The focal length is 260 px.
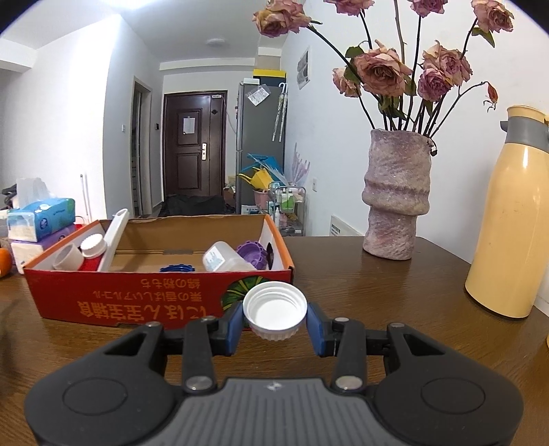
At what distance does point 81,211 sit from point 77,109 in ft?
3.771

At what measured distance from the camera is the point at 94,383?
4.6 cm

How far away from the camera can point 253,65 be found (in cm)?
358.8

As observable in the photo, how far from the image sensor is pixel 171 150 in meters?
4.096

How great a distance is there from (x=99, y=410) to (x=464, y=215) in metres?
0.732

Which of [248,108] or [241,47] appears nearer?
[248,108]

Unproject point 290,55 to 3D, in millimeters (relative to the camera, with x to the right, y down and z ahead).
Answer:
(167, -2188, 2293)

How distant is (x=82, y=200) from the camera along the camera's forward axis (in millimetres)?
2152

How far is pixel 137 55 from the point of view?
91.16 inches

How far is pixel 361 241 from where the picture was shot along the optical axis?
0.554 meters

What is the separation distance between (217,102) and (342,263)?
177.90 inches

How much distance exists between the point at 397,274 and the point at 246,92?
9.307 feet

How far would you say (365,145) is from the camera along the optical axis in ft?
3.430

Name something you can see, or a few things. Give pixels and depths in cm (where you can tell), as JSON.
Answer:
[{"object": "vase", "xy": [396, 195], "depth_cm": 40.2}, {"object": "white cap", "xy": [275, 310], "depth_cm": 14.5}, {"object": "box", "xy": [137, 302], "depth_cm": 22.4}, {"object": "flask", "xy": [508, 219]}]

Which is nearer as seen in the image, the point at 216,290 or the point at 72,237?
the point at 216,290

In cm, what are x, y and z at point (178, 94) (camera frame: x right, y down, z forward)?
(-173.2, -274.0, 373.6)

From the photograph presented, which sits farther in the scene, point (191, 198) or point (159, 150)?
point (159, 150)

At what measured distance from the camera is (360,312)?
0.958ft
